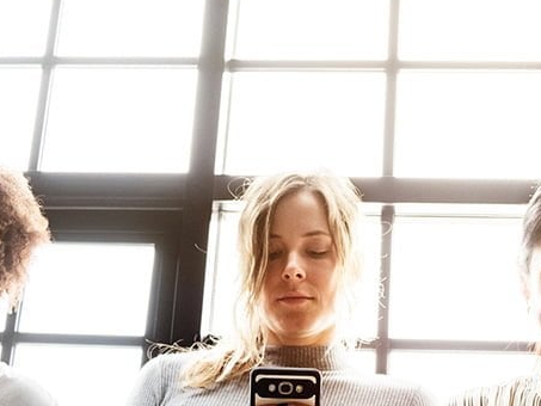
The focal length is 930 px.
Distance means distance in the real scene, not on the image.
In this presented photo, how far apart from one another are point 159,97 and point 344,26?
1.83ft

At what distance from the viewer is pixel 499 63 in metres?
2.54

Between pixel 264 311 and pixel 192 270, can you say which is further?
pixel 192 270

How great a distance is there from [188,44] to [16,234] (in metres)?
0.83

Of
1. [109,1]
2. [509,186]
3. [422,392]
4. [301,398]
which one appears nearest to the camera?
[301,398]

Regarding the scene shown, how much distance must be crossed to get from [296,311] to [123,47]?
4.19 feet

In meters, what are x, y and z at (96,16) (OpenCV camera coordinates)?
(-0.49, -0.54, 2.89)

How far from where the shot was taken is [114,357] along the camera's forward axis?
8.13 ft

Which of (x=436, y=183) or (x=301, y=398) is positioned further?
(x=436, y=183)

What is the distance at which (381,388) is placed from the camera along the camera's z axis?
1774 millimetres

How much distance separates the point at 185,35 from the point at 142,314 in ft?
2.72

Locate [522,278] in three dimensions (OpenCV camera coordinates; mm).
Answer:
(464, 139, 1680)

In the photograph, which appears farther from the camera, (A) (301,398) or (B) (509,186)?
(B) (509,186)

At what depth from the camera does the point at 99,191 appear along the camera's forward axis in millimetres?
2579

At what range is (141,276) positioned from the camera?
254cm

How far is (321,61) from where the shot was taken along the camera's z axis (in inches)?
105

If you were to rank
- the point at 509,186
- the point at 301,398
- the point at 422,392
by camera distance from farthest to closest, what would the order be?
the point at 509,186 > the point at 422,392 > the point at 301,398

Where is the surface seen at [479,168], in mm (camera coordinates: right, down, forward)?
(557, -93, 2462)

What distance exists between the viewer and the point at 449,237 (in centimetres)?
243

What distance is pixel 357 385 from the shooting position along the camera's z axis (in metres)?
1.78

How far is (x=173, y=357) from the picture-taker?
6.43 ft

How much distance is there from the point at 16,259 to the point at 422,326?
962 mm

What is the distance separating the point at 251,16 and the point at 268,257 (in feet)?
3.72
